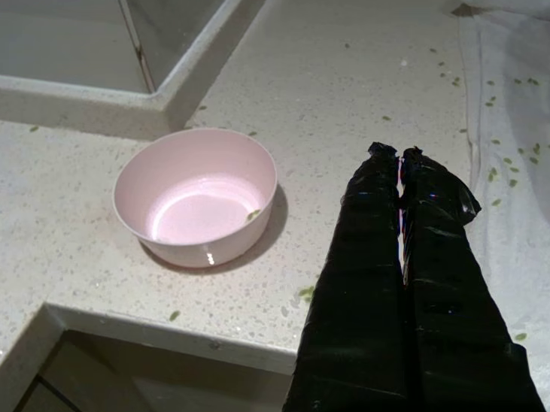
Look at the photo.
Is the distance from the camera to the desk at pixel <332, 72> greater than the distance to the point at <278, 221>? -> Yes
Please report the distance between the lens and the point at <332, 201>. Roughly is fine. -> About 418 millimetres
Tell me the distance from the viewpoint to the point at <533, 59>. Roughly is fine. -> About 524 millimetres
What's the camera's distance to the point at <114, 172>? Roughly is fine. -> About 464 millimetres
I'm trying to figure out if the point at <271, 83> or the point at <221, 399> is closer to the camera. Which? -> The point at <221, 399>
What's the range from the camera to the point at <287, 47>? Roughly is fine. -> About 584 millimetres
